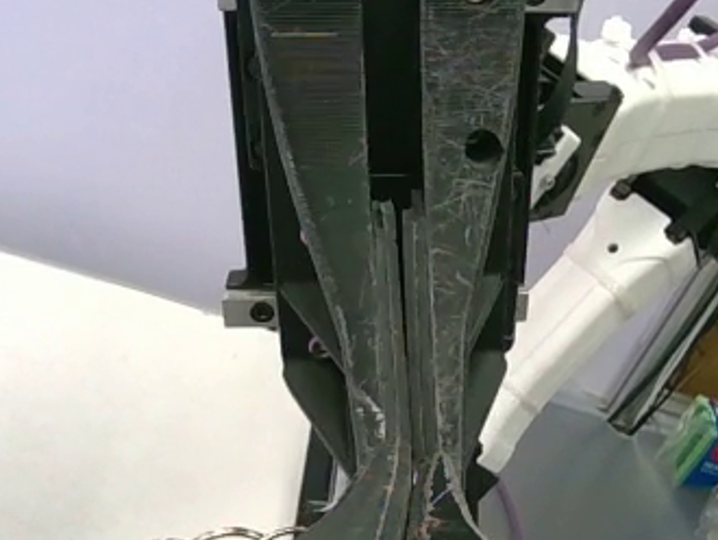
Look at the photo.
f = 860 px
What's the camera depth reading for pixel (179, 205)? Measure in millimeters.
~822 mm
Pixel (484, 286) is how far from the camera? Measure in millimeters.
~185 mm
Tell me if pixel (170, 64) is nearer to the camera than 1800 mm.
Yes
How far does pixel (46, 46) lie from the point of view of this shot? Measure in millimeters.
~756 mm
